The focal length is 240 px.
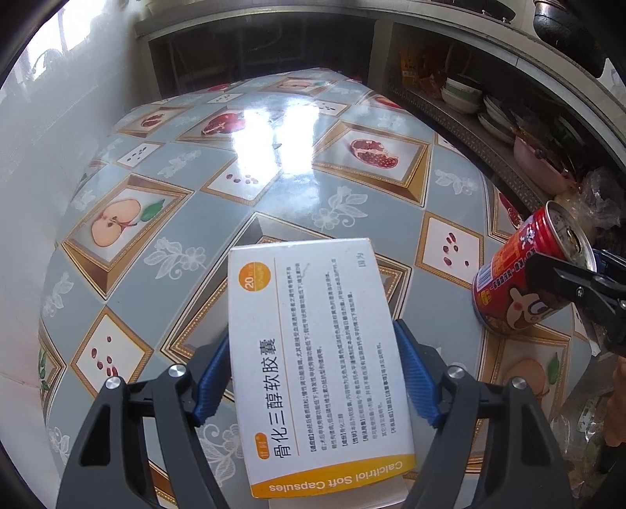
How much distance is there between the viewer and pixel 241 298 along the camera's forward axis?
9.8 centimetres

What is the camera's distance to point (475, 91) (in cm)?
53.9

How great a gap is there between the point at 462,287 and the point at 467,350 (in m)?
0.05

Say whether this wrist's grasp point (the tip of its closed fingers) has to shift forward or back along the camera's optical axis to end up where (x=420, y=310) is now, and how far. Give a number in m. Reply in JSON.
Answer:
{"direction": "forward", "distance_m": 0.021}

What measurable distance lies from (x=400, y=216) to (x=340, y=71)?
1242 millimetres

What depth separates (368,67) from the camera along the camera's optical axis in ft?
2.72

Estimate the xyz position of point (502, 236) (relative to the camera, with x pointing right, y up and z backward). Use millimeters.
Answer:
(192, 27, -188)

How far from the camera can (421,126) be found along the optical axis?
296mm

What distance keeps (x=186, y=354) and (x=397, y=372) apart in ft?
0.41

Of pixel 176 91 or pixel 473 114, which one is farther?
pixel 176 91

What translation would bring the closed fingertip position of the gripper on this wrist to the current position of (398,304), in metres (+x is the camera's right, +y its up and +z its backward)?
(0.058, 0.007, -0.023)

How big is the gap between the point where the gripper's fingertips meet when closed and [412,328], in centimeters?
6.7

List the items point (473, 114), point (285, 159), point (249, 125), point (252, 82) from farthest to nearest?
point (473, 114) > point (252, 82) > point (249, 125) > point (285, 159)

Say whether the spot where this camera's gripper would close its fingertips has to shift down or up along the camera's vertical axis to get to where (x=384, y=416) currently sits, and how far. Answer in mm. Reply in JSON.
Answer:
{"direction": "down", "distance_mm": 26}

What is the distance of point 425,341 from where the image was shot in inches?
5.51

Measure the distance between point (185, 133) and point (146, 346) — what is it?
29.6 centimetres

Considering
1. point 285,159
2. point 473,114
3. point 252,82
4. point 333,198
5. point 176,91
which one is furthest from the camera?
point 176,91

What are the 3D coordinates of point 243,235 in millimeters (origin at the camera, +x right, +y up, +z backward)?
(-54, 21, -180)

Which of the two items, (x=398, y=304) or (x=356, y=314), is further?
(x=398, y=304)

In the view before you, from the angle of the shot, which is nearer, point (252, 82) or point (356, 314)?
point (356, 314)

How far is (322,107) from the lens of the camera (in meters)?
0.32

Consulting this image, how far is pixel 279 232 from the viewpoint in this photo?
18.2cm

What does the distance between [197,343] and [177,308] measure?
31 millimetres

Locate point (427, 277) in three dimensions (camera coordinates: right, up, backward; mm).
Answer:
(85, -11, -165)

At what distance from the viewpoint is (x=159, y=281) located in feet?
0.51

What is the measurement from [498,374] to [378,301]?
0.420 feet

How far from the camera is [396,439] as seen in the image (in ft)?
0.24
